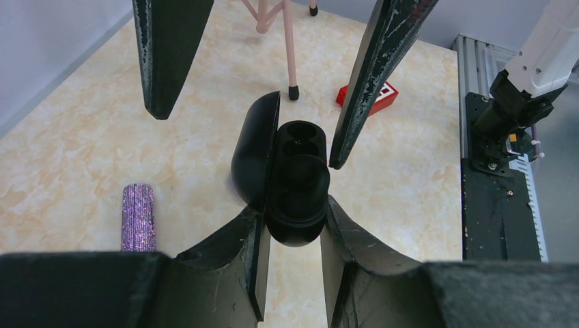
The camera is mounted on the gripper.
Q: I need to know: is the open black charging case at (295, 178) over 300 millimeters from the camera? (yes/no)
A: no
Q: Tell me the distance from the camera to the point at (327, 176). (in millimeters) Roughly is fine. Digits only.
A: 119
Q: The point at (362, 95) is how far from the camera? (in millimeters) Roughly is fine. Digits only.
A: 94
